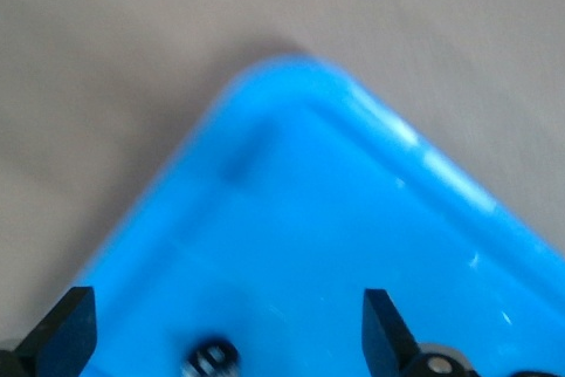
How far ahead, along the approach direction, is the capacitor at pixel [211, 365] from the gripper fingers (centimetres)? 6.5
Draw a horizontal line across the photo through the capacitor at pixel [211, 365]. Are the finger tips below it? no
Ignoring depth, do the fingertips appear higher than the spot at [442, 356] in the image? yes
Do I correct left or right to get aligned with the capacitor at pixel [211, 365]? left
